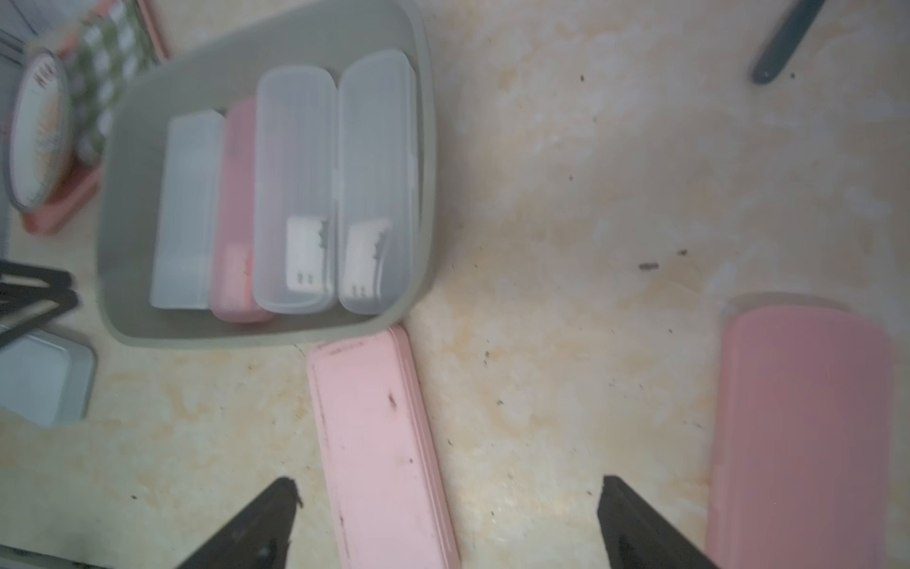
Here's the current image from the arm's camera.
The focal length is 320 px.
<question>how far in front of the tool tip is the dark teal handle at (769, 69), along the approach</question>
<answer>19.2 centimeters</answer>
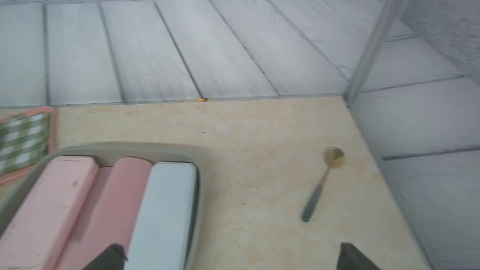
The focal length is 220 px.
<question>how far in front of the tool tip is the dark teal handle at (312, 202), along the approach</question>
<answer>26.0 centimeters</answer>
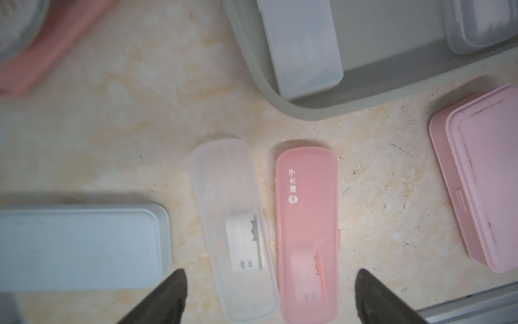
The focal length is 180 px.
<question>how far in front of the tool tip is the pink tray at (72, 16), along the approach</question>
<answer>18.0 centimeters</answer>
